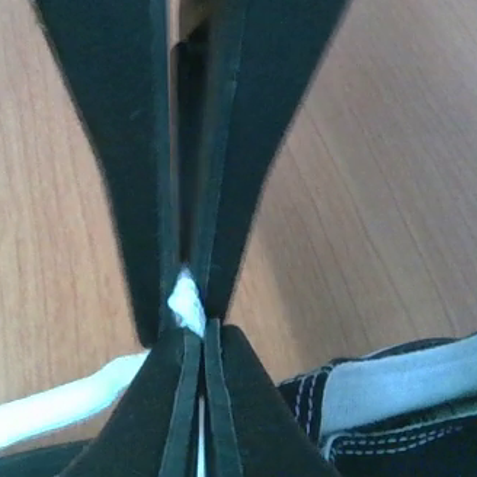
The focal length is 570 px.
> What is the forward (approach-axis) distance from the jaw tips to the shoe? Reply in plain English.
The shoe: 3.5 centimeters.
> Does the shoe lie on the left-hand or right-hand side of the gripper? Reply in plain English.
The answer is right.
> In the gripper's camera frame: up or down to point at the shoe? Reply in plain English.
Down in the wrist-cam view.
